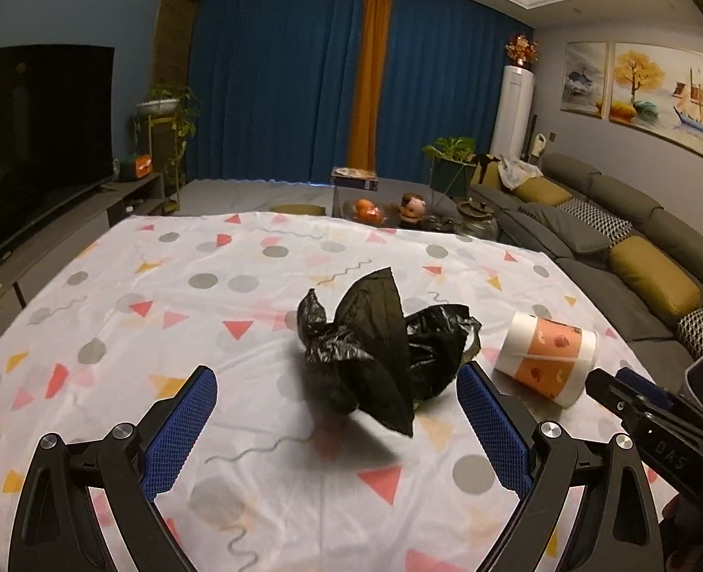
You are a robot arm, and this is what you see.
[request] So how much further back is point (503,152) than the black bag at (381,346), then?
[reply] Close to 2.50 meters.
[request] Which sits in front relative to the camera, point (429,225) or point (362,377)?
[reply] Point (362,377) is nearer.
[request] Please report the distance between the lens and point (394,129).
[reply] 2.73 meters or so.
